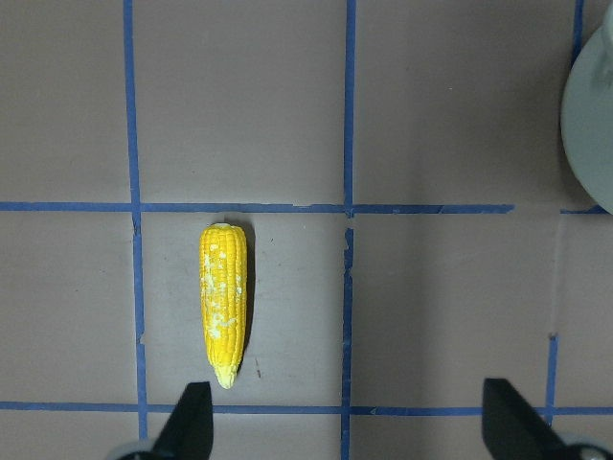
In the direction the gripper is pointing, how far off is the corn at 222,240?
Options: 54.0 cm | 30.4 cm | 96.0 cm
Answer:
30.4 cm
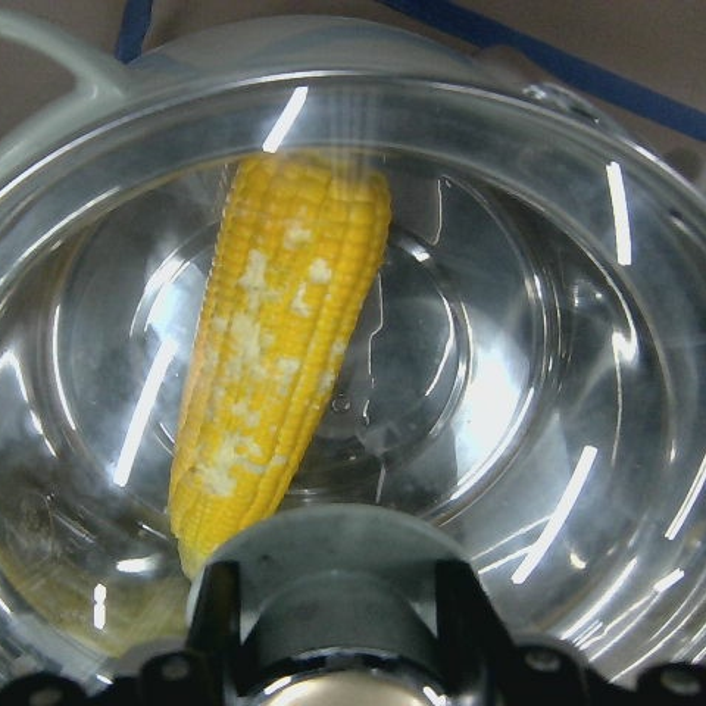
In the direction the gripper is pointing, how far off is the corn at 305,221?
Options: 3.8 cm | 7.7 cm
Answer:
3.8 cm
